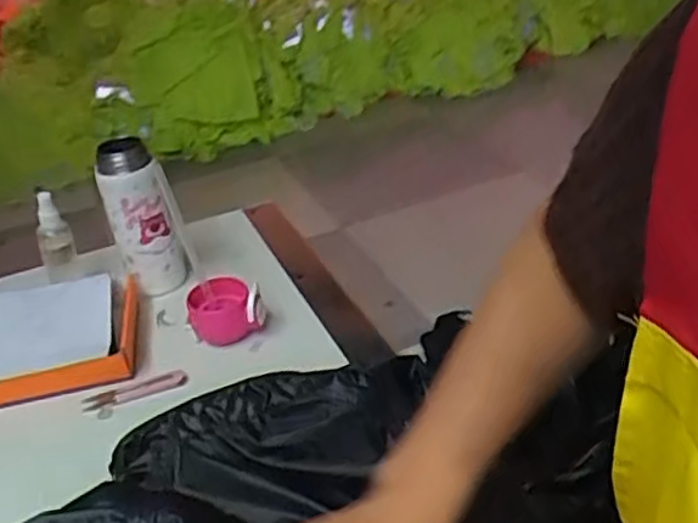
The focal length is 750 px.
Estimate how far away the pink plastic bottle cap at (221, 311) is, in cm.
81.5
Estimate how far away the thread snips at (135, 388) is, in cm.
75.8
